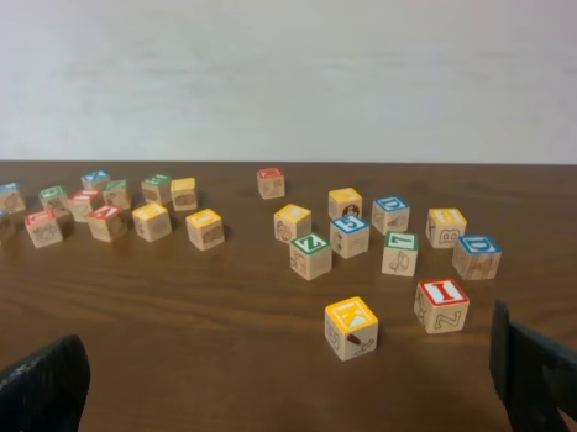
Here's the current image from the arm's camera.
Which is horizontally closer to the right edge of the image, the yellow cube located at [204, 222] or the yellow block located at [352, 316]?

the yellow block

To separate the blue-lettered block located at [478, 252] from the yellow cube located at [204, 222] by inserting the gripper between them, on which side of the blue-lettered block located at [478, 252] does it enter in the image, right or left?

left

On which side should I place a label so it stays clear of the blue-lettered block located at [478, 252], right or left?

left

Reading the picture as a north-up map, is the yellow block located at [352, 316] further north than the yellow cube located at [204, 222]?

no

